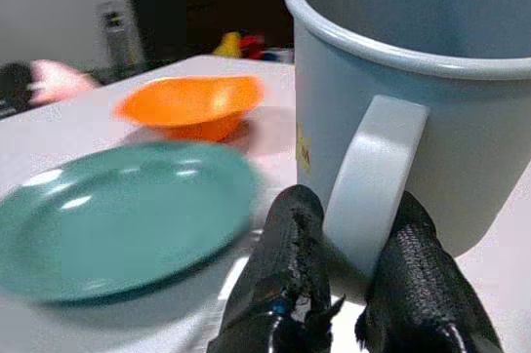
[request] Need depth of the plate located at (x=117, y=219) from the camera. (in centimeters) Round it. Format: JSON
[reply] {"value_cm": 34}
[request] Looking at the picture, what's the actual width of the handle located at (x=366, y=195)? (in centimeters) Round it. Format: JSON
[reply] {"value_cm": 1}
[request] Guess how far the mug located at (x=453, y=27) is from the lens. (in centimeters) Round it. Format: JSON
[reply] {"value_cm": 15}
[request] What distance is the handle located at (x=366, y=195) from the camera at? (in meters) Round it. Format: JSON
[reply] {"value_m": 0.07}
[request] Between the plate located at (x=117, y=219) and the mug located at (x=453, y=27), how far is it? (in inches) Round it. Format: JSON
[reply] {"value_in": 12}
